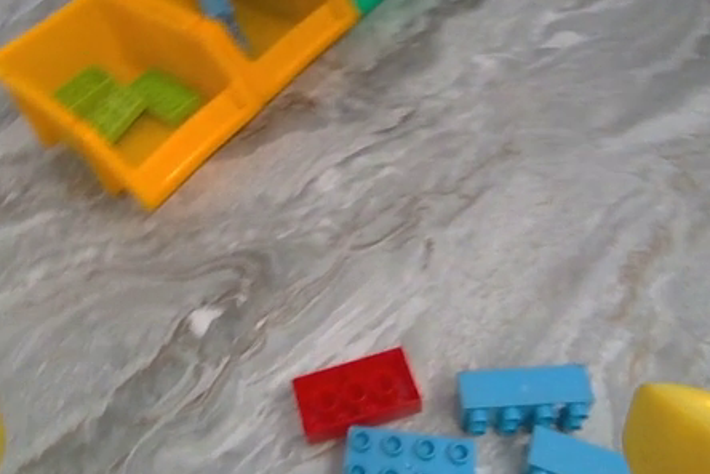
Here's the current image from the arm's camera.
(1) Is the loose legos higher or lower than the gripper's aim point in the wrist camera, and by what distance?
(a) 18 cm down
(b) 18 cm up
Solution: (a) 18 cm down
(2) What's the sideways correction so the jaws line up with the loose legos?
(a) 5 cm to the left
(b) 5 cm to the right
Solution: (b) 5 cm to the right
